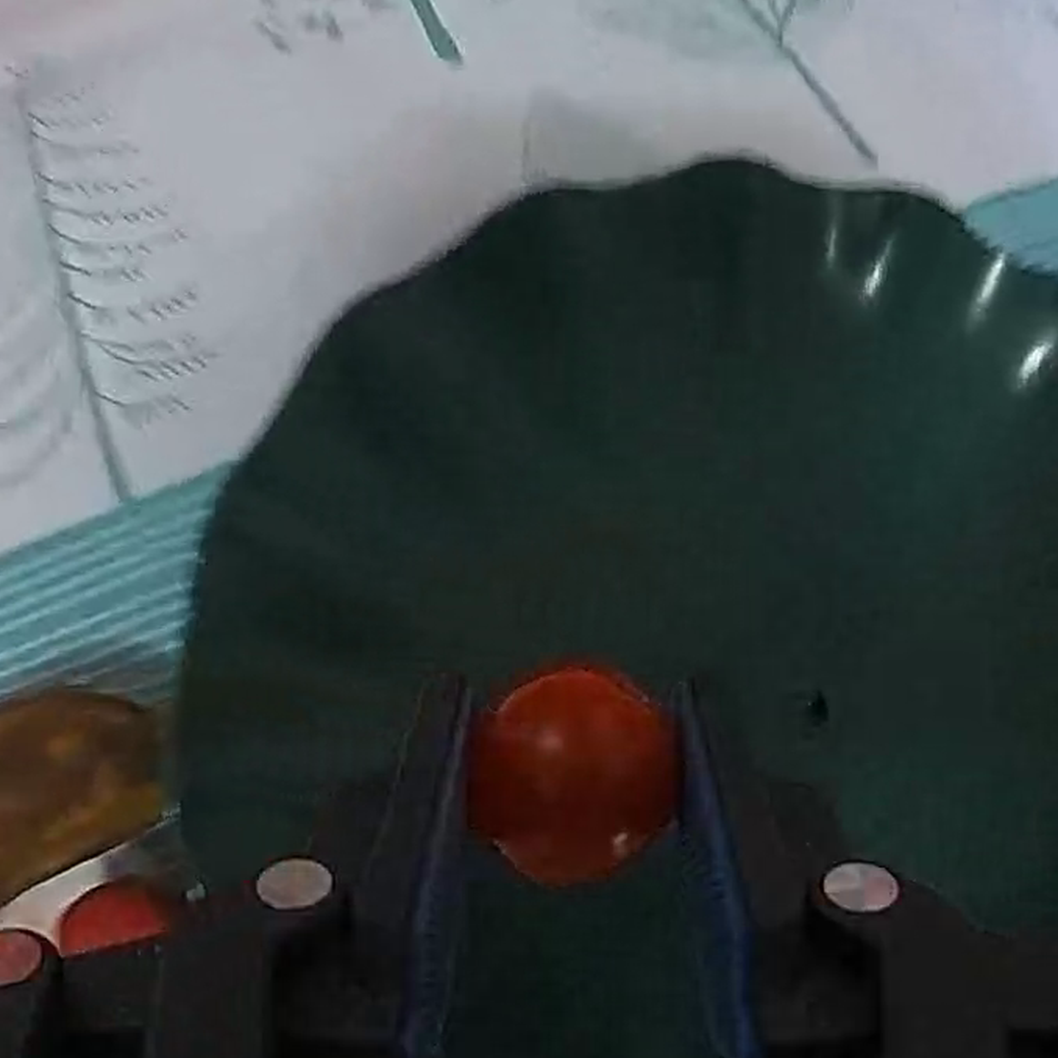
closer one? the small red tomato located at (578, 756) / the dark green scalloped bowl small red tomato
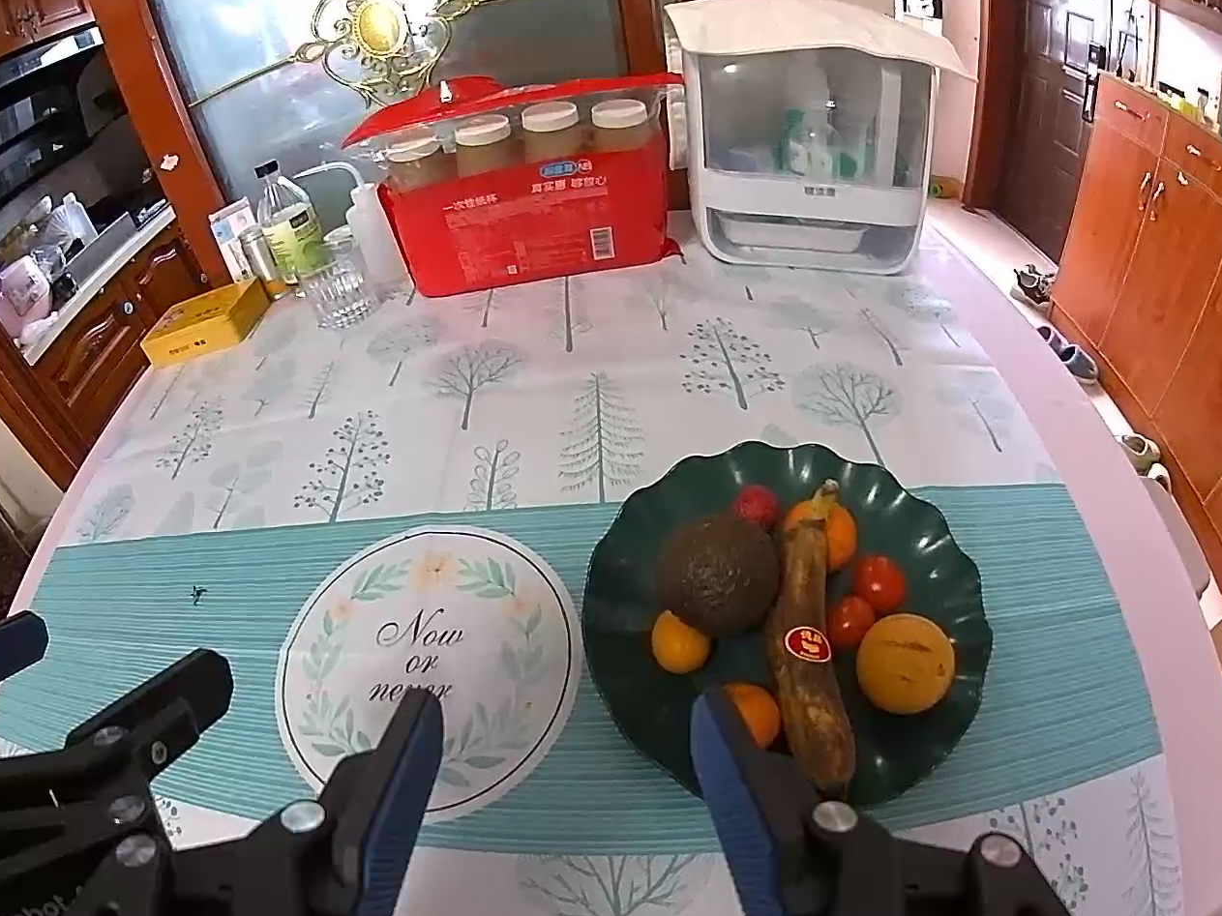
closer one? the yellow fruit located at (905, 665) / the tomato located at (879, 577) yellow fruit
